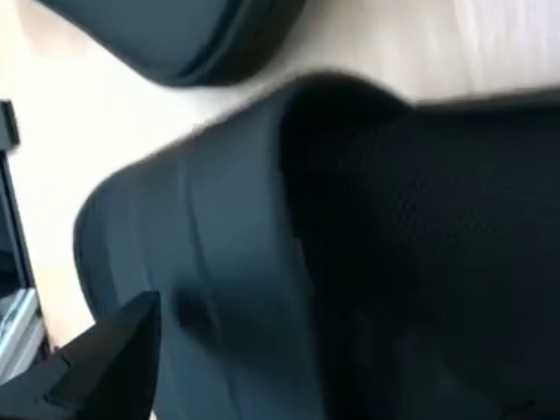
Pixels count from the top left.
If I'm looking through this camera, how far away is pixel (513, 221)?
~0.117 m
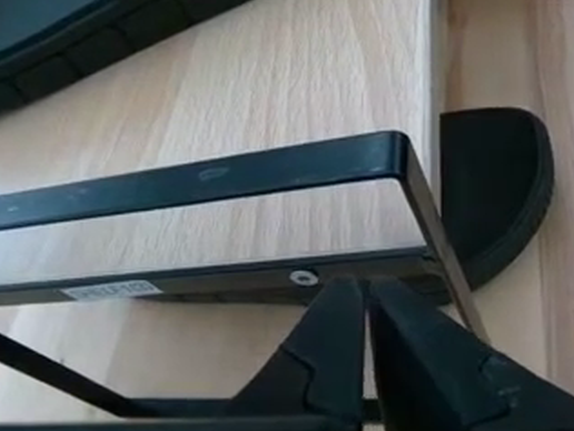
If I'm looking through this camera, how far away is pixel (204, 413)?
~0.308 m
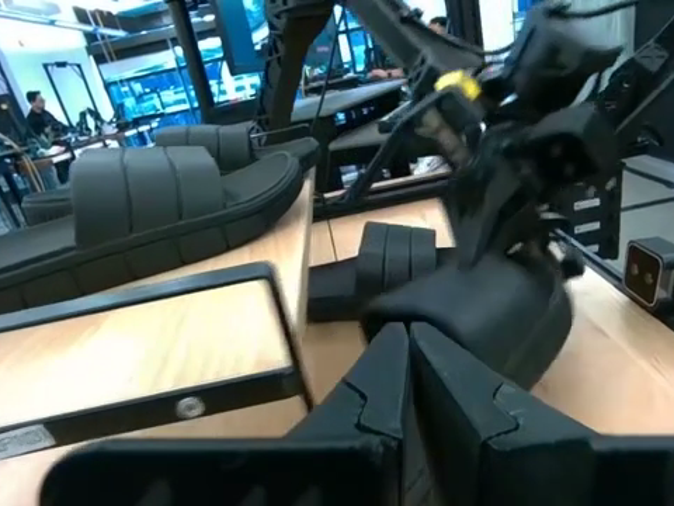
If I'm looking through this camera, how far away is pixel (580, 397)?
~0.296 m
